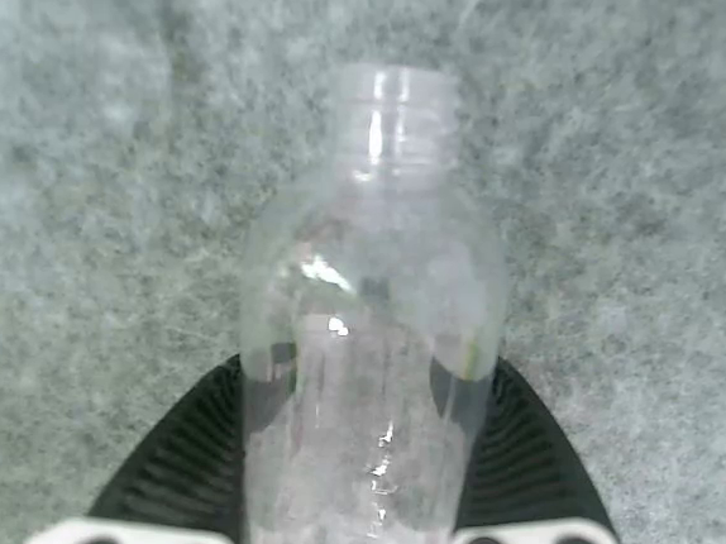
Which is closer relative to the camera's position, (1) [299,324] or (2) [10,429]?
(1) [299,324]

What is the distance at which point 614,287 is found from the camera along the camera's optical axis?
0.398ft

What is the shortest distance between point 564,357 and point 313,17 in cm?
8.9

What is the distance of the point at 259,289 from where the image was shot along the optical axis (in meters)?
0.114

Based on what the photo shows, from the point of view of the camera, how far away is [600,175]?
0.111 m

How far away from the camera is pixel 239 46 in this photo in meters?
0.103

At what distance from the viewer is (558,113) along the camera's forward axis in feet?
0.349

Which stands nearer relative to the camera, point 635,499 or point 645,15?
point 645,15

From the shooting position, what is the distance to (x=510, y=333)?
126mm

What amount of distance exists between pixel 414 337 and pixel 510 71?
0.053 meters

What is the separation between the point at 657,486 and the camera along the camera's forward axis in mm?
143

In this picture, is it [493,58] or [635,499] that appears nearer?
[493,58]

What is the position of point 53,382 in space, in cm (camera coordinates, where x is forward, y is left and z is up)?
(13.0, 6.8, -2.4)

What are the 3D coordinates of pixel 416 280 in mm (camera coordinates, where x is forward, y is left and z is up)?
(108, -10, -2)

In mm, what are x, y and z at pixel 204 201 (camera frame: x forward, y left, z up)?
(114, 31, 14)

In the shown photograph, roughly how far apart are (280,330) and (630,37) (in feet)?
0.278

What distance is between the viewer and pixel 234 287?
121 mm

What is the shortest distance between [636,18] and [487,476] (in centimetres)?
8.4

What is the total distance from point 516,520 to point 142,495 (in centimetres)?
5.3

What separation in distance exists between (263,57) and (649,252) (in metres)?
0.087

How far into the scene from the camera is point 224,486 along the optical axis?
8.6 centimetres
